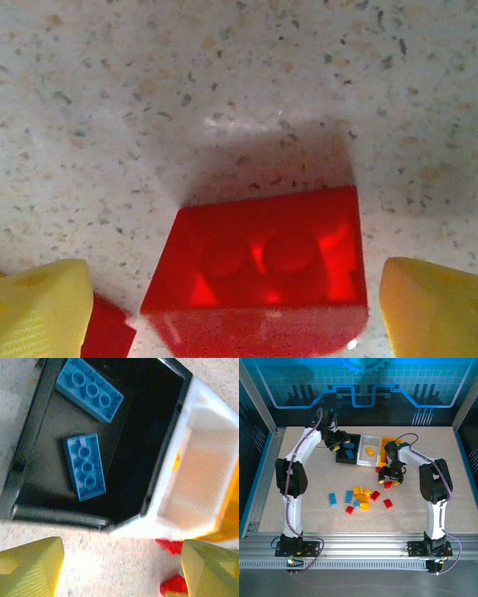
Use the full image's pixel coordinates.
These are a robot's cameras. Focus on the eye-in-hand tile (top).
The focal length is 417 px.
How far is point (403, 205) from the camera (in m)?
0.10
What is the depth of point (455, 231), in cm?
10.0
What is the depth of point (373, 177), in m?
0.10
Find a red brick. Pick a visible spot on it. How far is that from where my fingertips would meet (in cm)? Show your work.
Where the fingertips would meet: pixel (234, 278), depth ≈ 9.3 cm
Red brick: pixel (258, 273), depth ≈ 8.6 cm
Forward = object depth − fingertip depth = 8.6 − 9.3 = -0.7 cm
Right of the fingertips ≈ 0.5 cm
Down from the fingertips ≈ -0.4 cm
Straight-line distance = √(forward² + right² + down²) = √((-0.7)² + 0.5² + (-0.4)²) = 0.9 cm
